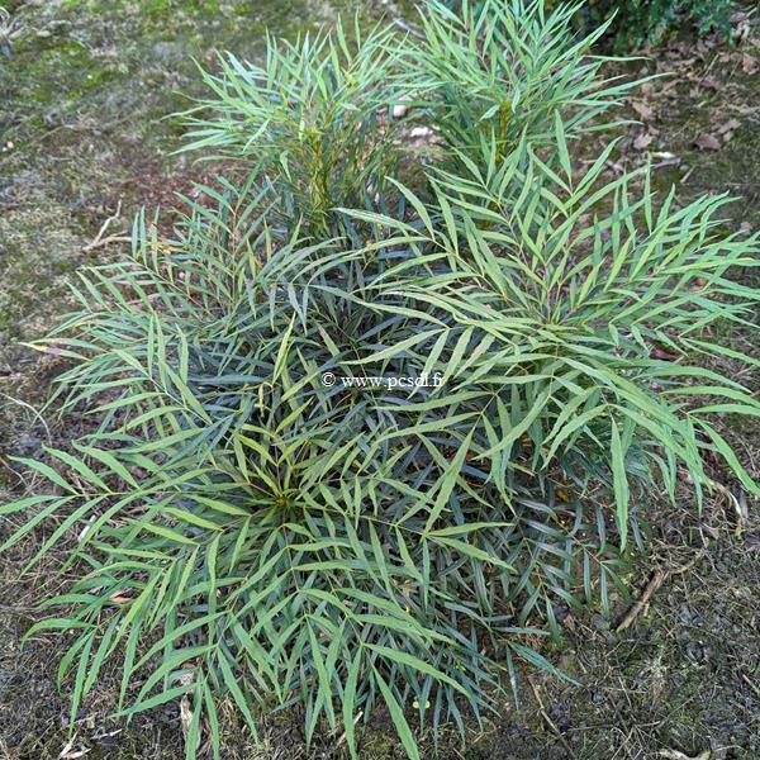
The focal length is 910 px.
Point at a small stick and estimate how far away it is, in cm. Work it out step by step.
Location: (652, 589)
Opposite edges: (614, 630), (703, 550)
Size in the image = sqrt((703 - 614)**2 + (630 - 550)**2) = 120 px
Real size ~ 14.0 cm
Depth = focal length * real size / size in the image = 910 * 14.0 / 120 = 106.2 cm
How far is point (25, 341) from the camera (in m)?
1.34
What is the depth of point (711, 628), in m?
1.05
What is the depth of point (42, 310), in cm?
136.5
